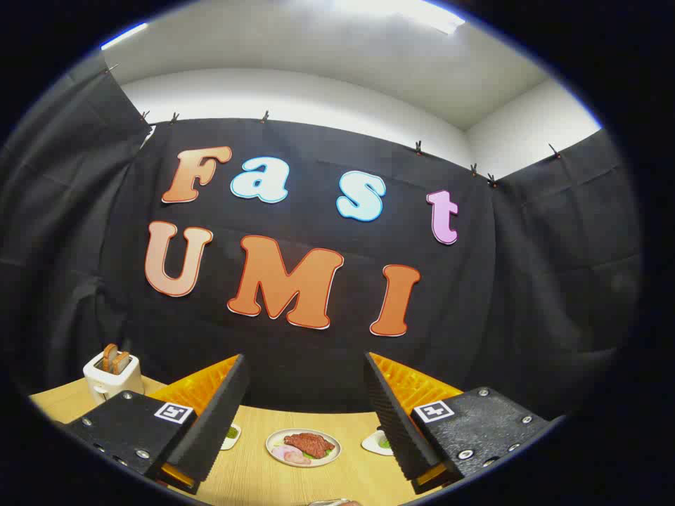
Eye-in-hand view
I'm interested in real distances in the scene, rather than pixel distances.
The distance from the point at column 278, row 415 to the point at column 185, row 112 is 73.9 inches.
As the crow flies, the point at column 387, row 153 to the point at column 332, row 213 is 19.7 inches.
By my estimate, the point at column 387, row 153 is 40.1 inches from the camera.
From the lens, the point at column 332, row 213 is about 34.0 inches away.
